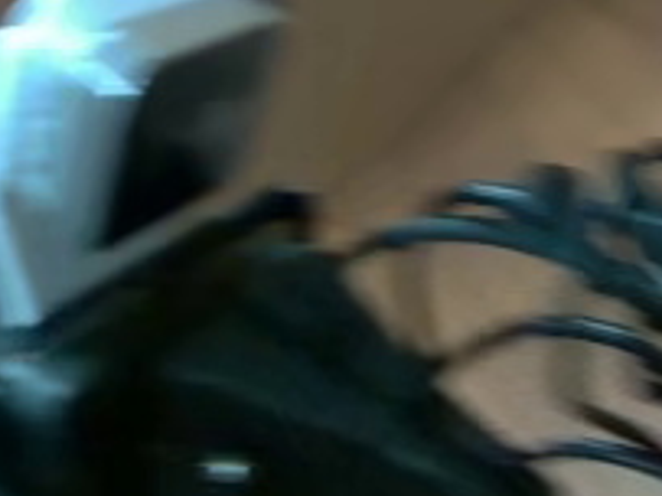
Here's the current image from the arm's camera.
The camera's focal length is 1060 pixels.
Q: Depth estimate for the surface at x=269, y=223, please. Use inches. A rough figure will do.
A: 10 in
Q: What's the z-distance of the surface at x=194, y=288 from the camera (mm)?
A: 218 mm
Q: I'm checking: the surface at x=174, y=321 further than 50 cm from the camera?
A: no
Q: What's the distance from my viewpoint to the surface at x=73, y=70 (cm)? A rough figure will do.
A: 18 cm
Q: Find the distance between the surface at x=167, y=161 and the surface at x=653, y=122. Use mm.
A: 543 mm
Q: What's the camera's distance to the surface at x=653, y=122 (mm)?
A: 685 mm
